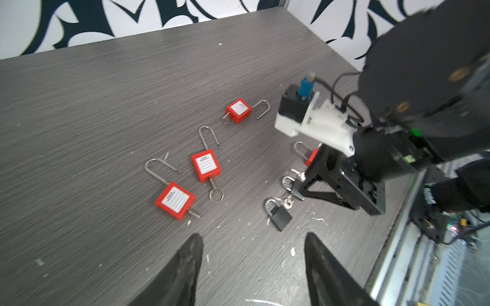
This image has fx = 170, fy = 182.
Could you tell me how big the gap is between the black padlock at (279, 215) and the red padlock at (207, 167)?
0.077 metres.
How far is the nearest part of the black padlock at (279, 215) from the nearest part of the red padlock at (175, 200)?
0.113 metres.
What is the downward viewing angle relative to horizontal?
60°.
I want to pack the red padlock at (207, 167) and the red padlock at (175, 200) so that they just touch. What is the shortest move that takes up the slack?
0.024 metres.
